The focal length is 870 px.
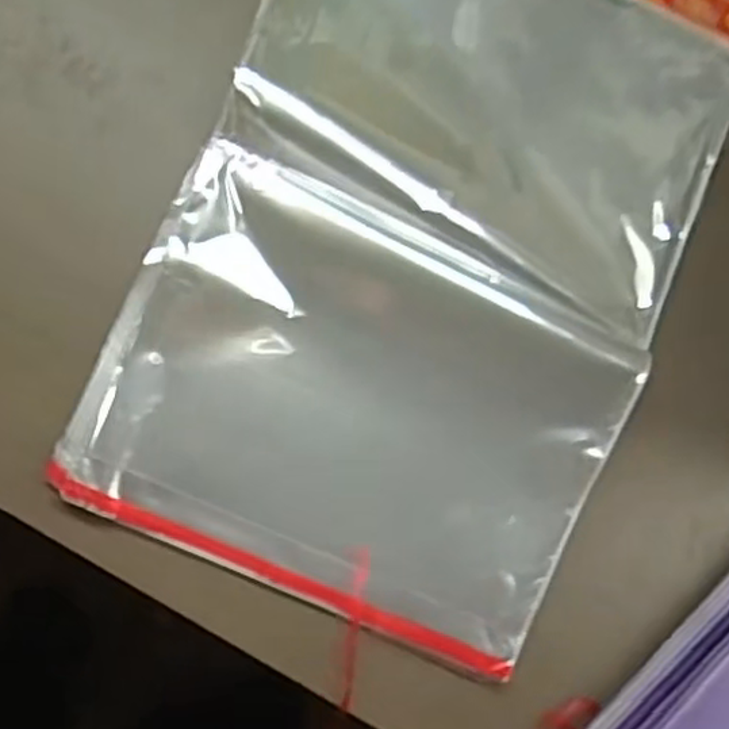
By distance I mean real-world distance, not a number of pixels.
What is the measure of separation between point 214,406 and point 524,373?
0.632 feet

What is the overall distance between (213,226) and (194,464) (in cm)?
14.0

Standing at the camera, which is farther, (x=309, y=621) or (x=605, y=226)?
(x=605, y=226)

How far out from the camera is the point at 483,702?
20.89 inches

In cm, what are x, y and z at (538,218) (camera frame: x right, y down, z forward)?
(10.6, -8.6, 58.2)

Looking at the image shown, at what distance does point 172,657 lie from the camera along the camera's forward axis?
104.4 cm

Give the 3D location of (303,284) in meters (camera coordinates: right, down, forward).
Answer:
(-0.038, -0.045, 0.539)

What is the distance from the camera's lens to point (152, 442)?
19.90 inches

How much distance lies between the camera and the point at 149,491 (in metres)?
0.502

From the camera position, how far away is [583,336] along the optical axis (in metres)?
0.568

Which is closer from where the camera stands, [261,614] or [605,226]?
[261,614]

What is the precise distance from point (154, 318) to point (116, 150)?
107 mm

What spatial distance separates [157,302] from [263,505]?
0.137 m

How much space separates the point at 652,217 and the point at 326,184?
0.215 metres

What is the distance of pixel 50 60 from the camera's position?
1.751 feet

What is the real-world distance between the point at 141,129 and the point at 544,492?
33.2 centimetres

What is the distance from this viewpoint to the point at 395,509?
0.546 metres

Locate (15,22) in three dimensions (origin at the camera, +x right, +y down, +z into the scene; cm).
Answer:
(-20.7, -19.7, 53.2)

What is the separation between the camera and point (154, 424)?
0.508m

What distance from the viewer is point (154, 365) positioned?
1.691 feet
